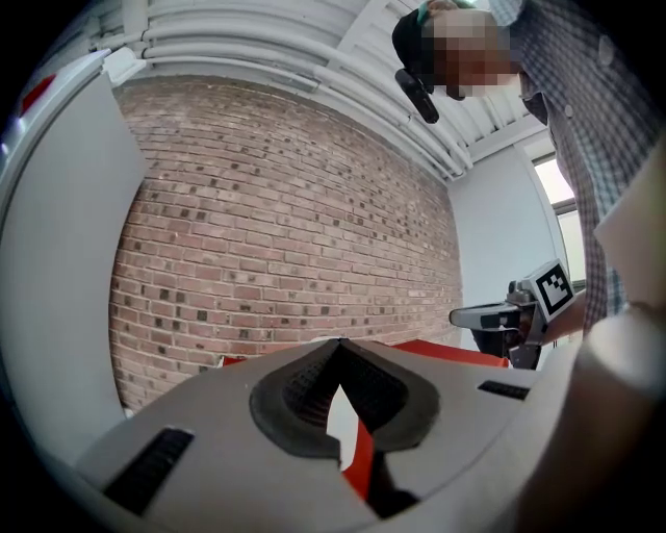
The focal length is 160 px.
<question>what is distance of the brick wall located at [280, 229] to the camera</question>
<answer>about 0.696m</answer>
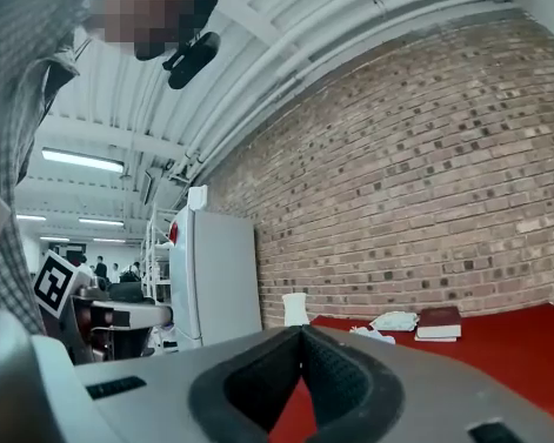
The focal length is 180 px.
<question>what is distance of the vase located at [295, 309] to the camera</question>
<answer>about 0.509m</answer>
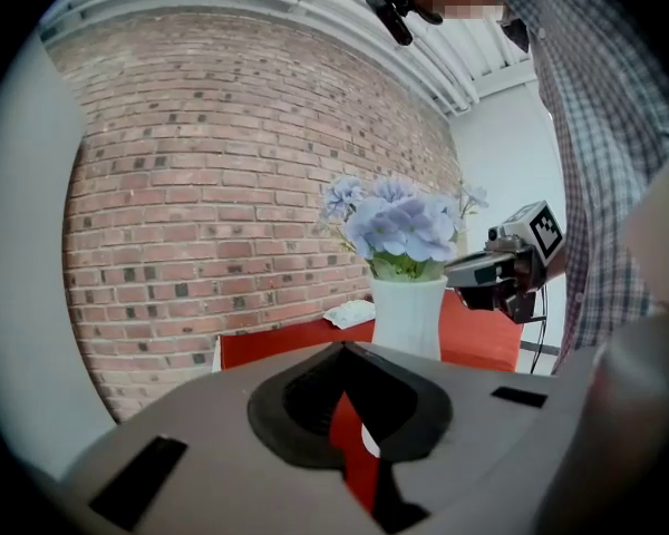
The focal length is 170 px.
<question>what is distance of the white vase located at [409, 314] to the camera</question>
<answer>about 0.138m</answer>
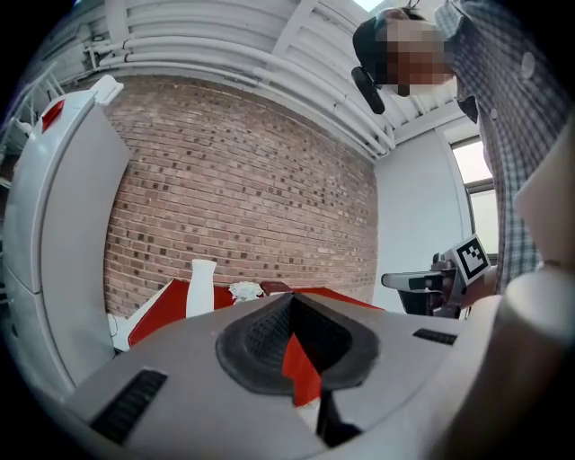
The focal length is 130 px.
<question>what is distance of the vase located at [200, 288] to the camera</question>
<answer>about 0.356m</answer>
